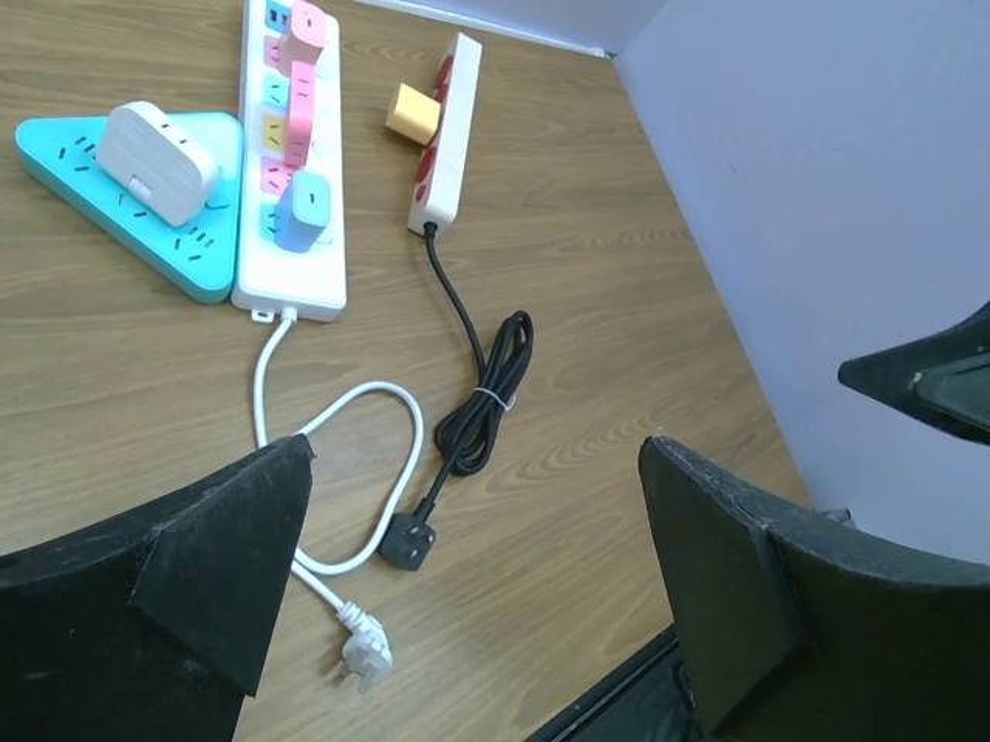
[request] To grasp the plug at (x=407, y=541), what opening width is needed? (Unit: m) Number only.
[reply] 0.032
[request] For the log: distance between the power strip at (x=290, y=255) and the plug at (x=407, y=541)? (Unit: m) Number only.
[reply] 0.226
